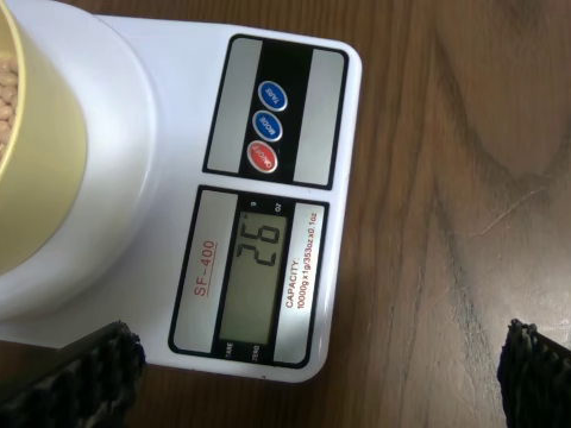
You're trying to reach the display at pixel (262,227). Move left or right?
Left.
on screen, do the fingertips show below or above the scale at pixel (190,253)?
Below.
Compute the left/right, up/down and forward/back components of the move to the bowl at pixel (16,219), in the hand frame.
91 millimeters left, then 21 millimeters up, then 31 millimeters forward.
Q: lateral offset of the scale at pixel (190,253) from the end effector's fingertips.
54 millimeters left.
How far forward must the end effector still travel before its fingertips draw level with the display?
Roughly 72 millimeters.
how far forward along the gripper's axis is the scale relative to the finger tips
Roughly 64 millimeters.
